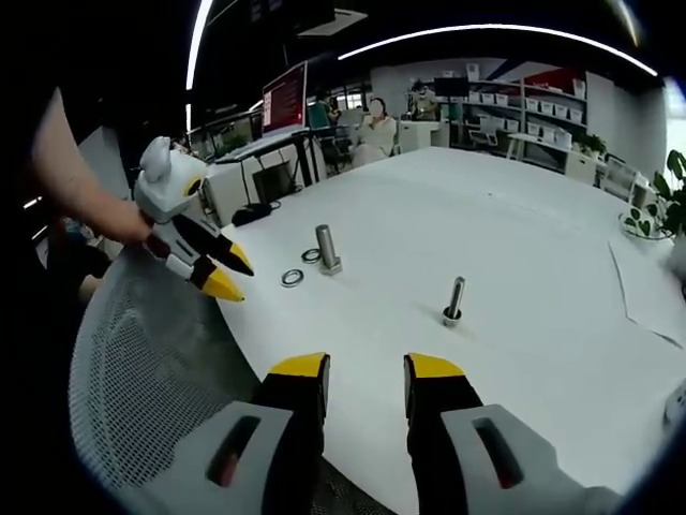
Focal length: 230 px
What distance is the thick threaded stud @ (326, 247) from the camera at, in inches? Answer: around 11.7 inches
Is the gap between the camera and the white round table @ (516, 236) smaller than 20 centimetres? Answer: no
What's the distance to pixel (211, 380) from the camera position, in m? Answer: around 0.180 metres
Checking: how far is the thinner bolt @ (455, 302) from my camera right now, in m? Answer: around 0.202 metres
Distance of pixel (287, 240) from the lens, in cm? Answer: around 41.5 centimetres
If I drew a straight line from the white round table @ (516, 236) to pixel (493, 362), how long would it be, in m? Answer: around 0.257 metres
